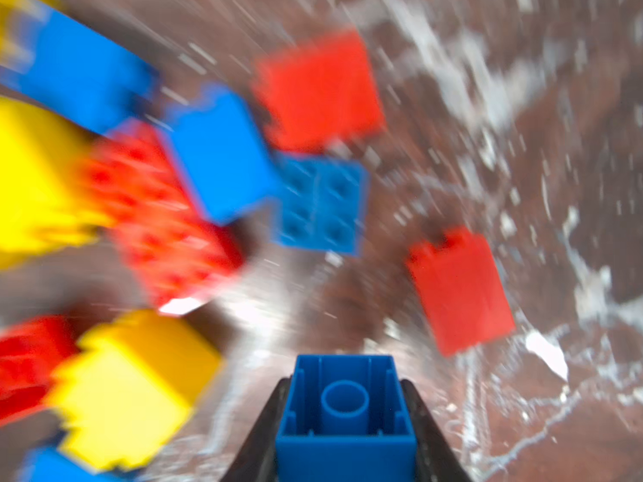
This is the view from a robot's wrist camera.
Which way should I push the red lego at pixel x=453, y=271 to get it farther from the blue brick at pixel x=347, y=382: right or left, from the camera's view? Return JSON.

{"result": "right"}

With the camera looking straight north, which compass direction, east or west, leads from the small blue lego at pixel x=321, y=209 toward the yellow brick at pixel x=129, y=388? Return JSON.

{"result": "west"}

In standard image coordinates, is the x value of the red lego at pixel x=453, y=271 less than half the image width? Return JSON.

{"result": "no"}

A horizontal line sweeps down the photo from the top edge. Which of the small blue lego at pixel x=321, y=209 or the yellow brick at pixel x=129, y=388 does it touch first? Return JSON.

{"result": "the small blue lego"}

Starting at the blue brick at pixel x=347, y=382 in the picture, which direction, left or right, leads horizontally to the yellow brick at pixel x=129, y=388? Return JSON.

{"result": "left"}

